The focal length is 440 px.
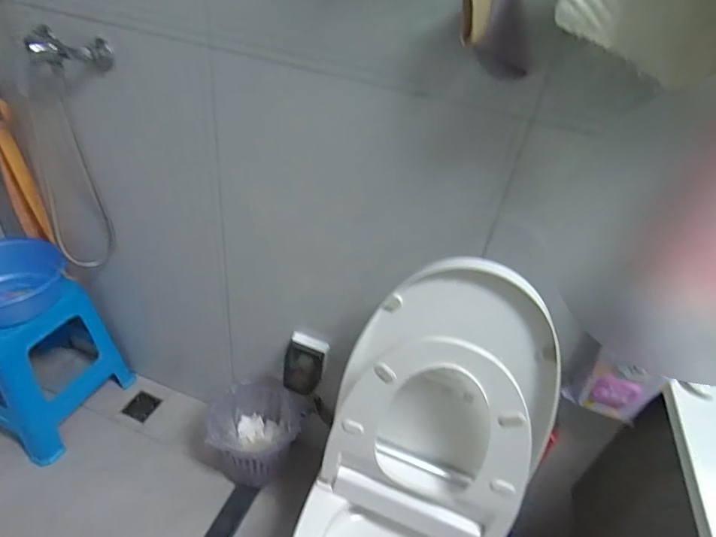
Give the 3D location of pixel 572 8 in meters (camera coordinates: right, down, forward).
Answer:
(0.233, -0.282, 0.477)

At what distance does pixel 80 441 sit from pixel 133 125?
3.593 feet

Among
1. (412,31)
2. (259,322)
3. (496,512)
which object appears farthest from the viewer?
(259,322)

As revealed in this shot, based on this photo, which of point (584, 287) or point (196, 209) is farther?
point (196, 209)

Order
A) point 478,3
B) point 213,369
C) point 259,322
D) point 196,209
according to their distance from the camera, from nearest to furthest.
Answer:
point 478,3
point 196,209
point 259,322
point 213,369

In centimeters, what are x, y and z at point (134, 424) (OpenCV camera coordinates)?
(-77.1, 53.8, 151.5)

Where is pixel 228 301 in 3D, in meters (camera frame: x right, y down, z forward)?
(-0.377, 0.095, 1.275)

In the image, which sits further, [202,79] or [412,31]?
[202,79]

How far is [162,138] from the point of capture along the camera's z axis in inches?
39.53

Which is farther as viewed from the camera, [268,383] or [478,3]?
[268,383]

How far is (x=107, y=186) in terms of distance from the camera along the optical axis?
115.7 centimetres

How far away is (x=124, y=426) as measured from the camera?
59.62 inches

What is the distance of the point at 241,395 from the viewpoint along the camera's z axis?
1.367 meters

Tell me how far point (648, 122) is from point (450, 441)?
754mm

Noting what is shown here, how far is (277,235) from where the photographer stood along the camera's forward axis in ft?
3.518

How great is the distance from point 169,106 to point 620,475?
1.359 m

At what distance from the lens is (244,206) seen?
1.052 meters

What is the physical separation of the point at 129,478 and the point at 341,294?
0.937m

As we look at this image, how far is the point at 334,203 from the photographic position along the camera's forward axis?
0.977 metres

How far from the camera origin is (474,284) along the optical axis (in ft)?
2.698

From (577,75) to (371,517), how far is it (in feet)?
3.326

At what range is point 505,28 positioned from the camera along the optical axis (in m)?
0.623

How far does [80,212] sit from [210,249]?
0.393 meters
